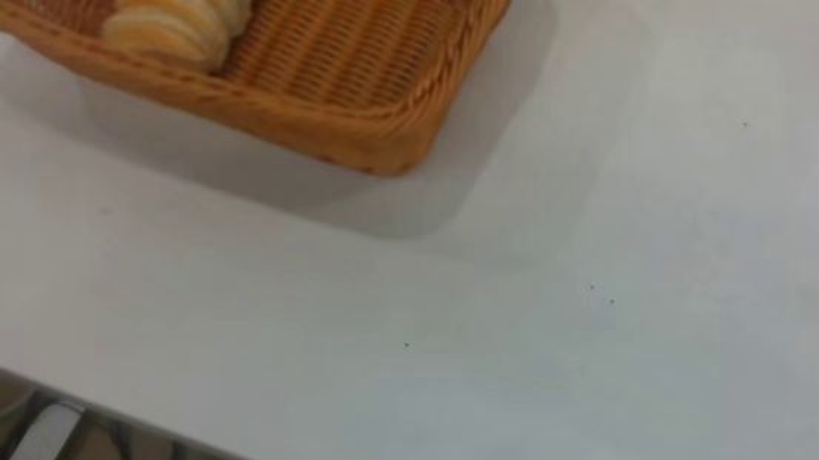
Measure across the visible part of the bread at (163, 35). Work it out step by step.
Real size ≈ 7.3 cm
Endpoints: (101, 35), (239, 35)
Size in the image = 239 − 101 = 138 px
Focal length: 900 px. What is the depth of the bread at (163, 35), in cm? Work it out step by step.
Depth = focal length × real size ÷ size in the image = 900 × 7.3 ÷ 138 = 47.6 cm
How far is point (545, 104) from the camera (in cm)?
51.9
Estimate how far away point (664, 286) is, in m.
0.469
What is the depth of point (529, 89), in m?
0.524
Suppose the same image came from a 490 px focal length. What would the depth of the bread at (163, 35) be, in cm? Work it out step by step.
Depth = focal length × real size ÷ size in the image = 490 × 7.3 ÷ 138 = 25.9 cm
